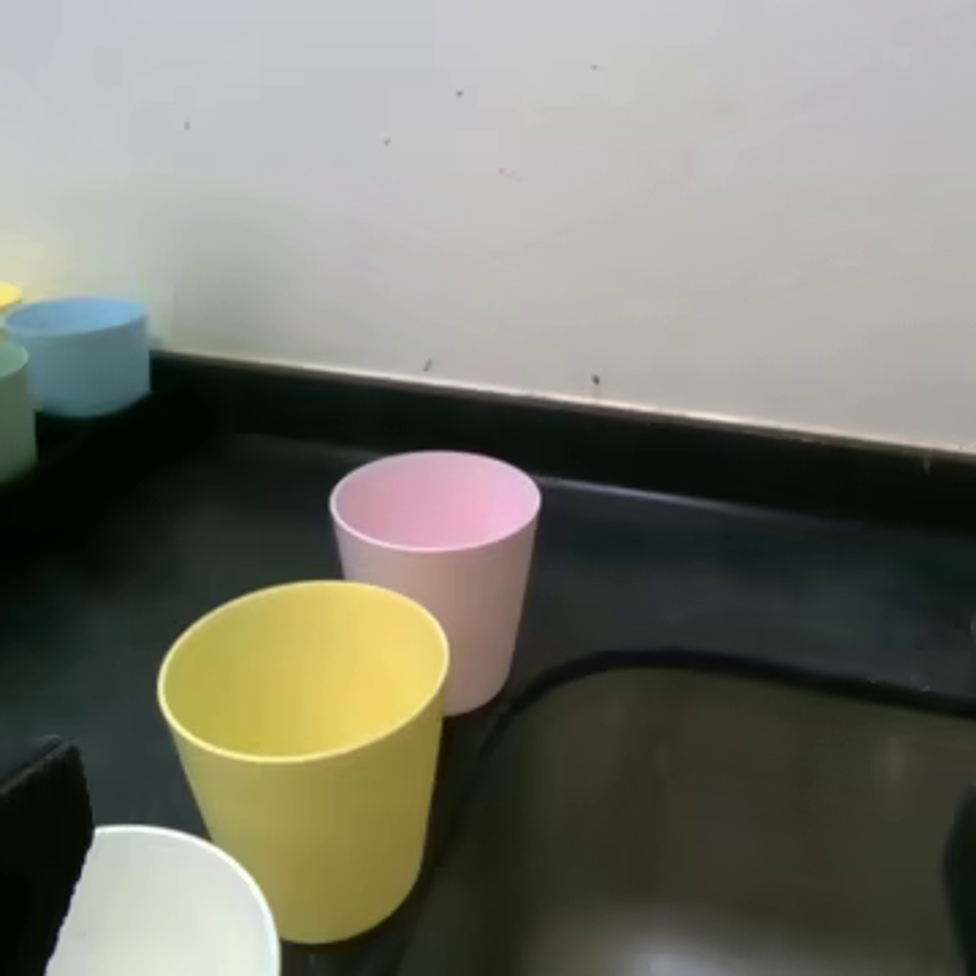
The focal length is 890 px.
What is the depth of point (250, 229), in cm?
51.3
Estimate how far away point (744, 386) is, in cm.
48.2
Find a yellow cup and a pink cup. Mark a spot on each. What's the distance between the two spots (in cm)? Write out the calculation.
Yellow cup: at (307, 673), depth ≈ 28.3 cm
Pink cup: at (432, 505), depth ≈ 36.2 cm
Difference in the image plane ≈ 6.2 cm
Depth difference = 36.2 − 28.3 = 7.9 cm
Straight-line distance = √(difference in the image plane² + depth difference²) = √(6.2² + 7.9²) = 10.0 cm
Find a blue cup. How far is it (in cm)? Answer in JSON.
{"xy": [47, 323], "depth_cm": 51.3}
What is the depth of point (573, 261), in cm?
47.5
